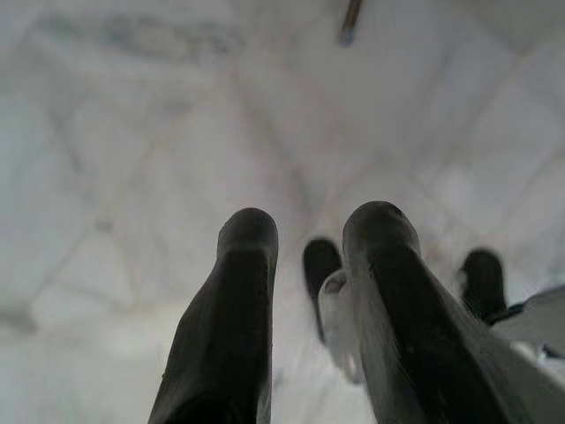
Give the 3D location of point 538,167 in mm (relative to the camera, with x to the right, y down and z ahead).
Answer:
(438, -75, 609)

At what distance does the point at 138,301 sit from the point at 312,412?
361 mm

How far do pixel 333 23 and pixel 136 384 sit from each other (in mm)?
717

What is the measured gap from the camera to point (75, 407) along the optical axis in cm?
62.3

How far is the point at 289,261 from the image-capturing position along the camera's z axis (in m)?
0.615

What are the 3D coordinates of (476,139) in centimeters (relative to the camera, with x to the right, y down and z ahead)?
(33.0, -12.4, 60.9)

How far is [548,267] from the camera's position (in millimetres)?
614

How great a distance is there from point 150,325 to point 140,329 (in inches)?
0.73

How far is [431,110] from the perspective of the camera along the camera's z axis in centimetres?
60.9

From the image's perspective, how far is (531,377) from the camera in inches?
4.13

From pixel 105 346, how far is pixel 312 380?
36.9 cm

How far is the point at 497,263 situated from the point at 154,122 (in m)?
0.640

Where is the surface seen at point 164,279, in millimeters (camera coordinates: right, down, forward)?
(-210, 120, 620)

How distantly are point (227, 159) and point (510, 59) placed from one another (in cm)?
51.8

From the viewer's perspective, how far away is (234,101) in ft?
2.013

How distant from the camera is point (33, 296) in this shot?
62.6 centimetres

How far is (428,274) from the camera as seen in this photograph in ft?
0.265

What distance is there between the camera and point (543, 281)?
61.4 centimetres
